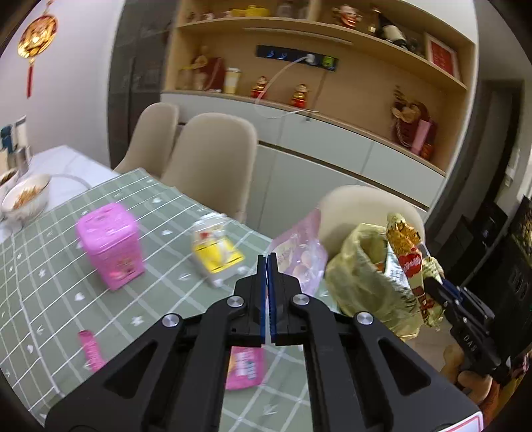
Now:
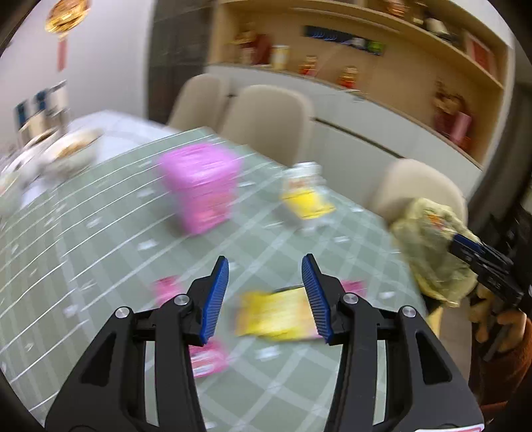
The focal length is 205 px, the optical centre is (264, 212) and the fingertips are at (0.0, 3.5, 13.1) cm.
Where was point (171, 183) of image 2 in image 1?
[85, 247]
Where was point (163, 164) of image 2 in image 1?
[79, 228]
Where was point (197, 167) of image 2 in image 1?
[103, 233]
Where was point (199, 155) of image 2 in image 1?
[105, 220]
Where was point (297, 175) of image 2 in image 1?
[207, 226]
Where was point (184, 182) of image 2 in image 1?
[90, 249]
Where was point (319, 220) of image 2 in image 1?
[229, 270]
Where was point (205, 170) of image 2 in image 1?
[109, 236]
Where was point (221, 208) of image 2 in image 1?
[129, 266]
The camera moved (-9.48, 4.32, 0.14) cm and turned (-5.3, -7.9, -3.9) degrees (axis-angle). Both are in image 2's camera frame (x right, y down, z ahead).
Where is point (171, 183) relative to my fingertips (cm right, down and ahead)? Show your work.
Same point in image 1: (85, 247)
Lens distortion: too large to triangulate
Estimated depth ≈ 19.9 cm
Right of the camera ≈ -9.8 cm
Down from the camera ≈ -3.0 cm
Offset = (right, down, depth) - fingertips = (-9.8, -3.0, 19.9) - (0.0, 3.5, 13.1) = (-9.8, -6.5, 6.8) cm
Is that point where the fingertips would close? no
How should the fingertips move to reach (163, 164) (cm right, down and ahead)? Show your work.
Same point in image 1: (79, 228)
Lens distortion: too large to triangulate
Estimated depth ≈ 20.2 cm
Right of the camera ≈ -11.1 cm
Down from the camera ≈ -5.2 cm
Offset = (right, down, depth) - fingertips = (-11.1, -5.2, 20.2) - (0.0, 3.5, 13.1) = (-11.1, -8.7, 7.1) cm
Is that point where the fingertips would close? no
